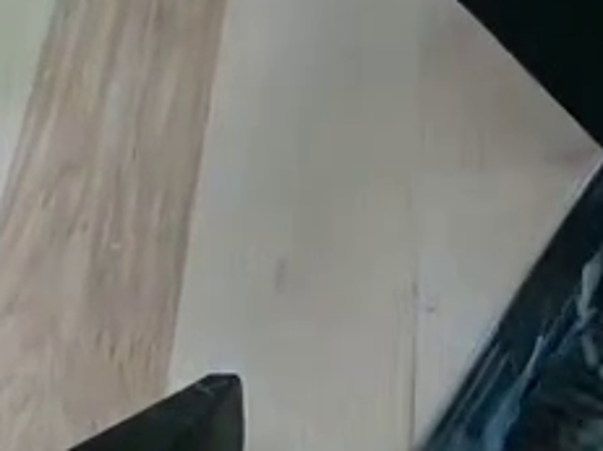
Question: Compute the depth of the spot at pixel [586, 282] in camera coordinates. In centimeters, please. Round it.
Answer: 12 centimeters

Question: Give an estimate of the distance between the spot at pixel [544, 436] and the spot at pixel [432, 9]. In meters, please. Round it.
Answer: 0.08 meters

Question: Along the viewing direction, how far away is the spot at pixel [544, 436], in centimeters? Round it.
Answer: 11 centimeters

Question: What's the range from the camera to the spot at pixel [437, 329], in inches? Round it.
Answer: 5 inches

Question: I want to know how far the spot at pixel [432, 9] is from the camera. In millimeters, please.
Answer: 160 millimeters

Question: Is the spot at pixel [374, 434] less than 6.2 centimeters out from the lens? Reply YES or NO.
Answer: NO

